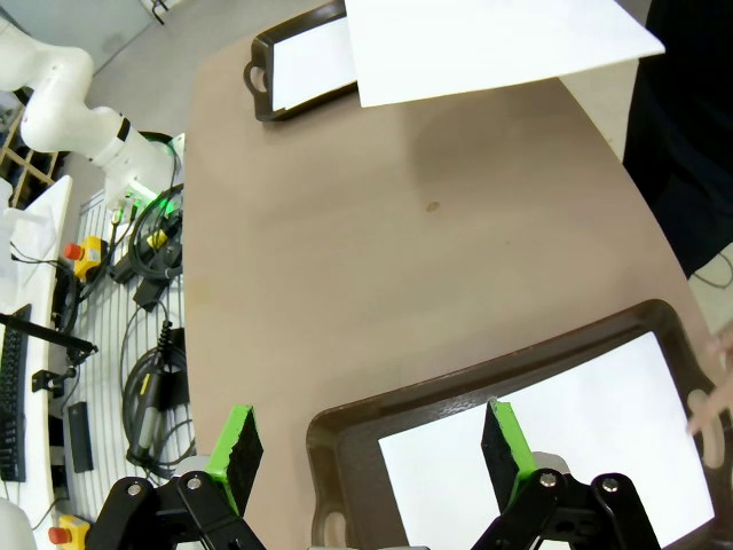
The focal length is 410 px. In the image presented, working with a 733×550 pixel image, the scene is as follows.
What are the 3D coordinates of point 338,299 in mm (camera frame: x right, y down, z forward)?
(-34, 15, 466)

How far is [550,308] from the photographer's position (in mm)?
392

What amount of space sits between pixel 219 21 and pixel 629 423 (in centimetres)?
386.4

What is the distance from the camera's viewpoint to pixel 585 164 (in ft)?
1.422

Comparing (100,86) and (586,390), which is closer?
(586,390)

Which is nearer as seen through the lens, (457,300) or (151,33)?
(457,300)

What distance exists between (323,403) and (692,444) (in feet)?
1.280

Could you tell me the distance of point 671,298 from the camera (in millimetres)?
352

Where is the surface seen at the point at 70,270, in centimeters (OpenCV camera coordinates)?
(-72.8, -3.9, 82.2)

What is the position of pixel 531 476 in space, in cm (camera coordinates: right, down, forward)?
(4.2, 4.9, 9.3)

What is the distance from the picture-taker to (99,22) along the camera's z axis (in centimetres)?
320.2

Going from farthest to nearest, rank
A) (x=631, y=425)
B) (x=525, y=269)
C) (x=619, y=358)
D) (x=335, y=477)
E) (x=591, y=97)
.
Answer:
(x=591, y=97)
(x=525, y=269)
(x=335, y=477)
(x=619, y=358)
(x=631, y=425)

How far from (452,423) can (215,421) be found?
27.9cm

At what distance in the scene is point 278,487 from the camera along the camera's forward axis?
0.407m

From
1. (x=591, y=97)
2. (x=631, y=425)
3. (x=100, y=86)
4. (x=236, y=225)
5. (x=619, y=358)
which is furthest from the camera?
(x=100, y=86)

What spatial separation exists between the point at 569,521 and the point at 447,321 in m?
0.338

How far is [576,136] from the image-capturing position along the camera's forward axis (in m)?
0.450

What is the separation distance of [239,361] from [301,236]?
173mm

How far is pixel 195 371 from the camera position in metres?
0.491

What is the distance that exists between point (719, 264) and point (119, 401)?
6.043ft

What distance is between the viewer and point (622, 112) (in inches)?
54.95

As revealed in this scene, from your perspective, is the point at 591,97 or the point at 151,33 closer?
the point at 591,97

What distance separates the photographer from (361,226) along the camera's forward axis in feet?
1.616
